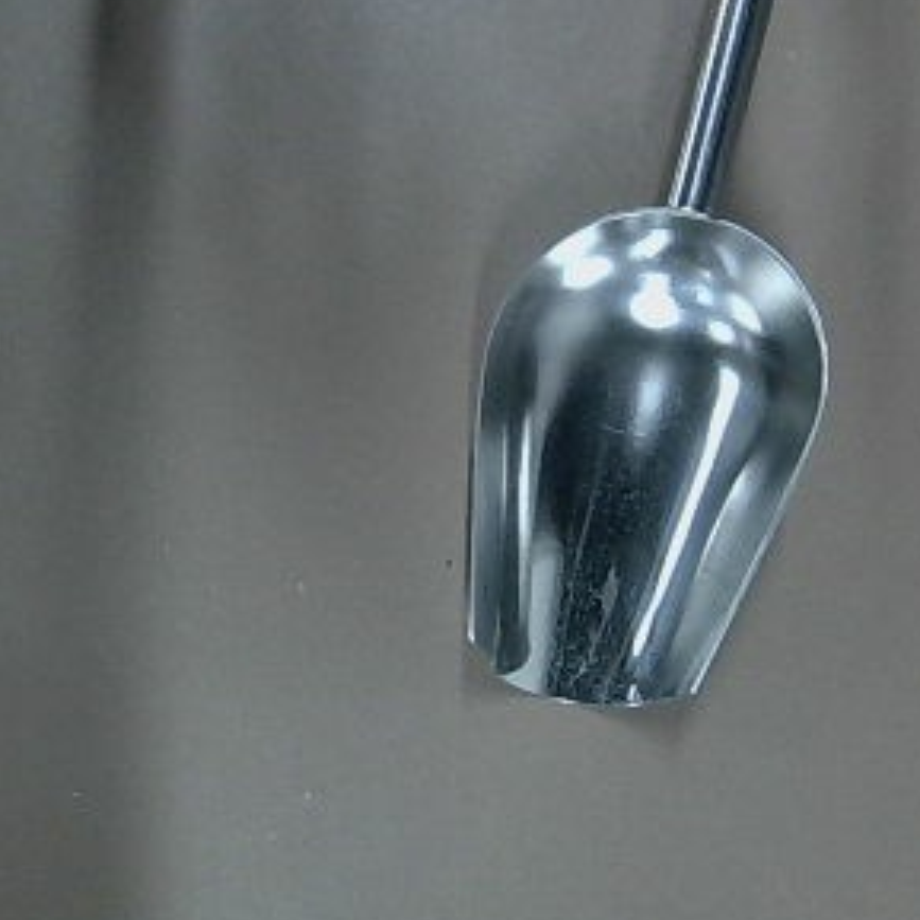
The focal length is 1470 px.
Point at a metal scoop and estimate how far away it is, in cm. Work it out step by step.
Position in the image: (654, 374)
Opposite edges: (556, 246), (823, 351)
Apparent size = sqrt((823 - 556)^2 + (351 - 246)^2) = 287 px
Actual size: about 8.2 cm
Depth = focal length * actual size / apparent size = 1470 * 8.2 / 287 = 42.0 cm
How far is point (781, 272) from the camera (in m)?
0.413
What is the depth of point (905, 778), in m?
0.458
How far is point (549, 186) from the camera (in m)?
0.460
